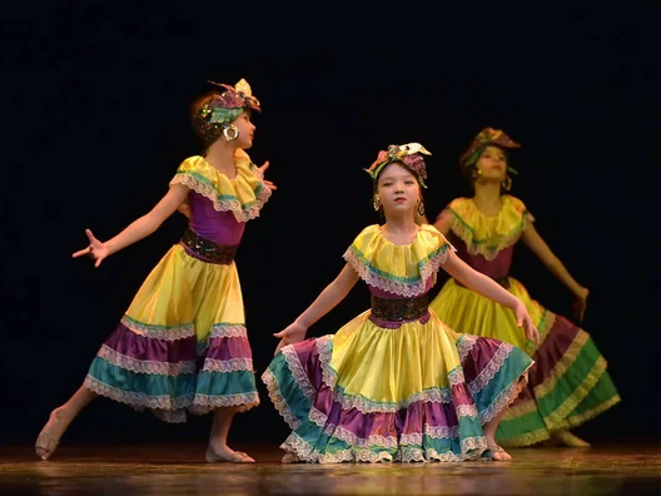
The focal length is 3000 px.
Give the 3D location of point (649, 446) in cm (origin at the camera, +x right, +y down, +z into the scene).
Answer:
(127, 79, 1195)

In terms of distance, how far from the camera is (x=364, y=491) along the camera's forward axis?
25.8ft

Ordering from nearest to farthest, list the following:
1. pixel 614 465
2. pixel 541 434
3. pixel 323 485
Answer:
pixel 323 485
pixel 614 465
pixel 541 434

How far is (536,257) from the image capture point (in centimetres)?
1522

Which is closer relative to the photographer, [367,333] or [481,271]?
[367,333]

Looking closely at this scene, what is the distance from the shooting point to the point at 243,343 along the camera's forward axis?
10931mm

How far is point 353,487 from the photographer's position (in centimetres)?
809

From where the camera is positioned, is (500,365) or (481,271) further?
(481,271)

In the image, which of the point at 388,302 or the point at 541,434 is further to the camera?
the point at 541,434

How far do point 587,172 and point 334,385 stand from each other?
4333 mm

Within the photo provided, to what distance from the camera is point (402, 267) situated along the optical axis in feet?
34.8

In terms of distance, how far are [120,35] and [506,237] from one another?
2.03m

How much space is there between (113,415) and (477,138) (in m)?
2.34

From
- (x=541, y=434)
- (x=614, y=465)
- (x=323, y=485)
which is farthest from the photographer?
(x=541, y=434)

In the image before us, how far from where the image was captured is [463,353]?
10693mm

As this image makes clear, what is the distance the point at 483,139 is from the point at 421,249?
2.82m

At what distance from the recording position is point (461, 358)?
10.7m

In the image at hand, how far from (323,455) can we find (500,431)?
2659 millimetres

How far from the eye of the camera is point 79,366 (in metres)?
14.0

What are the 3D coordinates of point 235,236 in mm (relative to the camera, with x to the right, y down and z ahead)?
(-354, -45, 11220)

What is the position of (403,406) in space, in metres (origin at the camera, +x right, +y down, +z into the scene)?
(0.26, 0.55, 10.49)

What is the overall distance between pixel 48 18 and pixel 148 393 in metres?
3.26

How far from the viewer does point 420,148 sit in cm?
1086
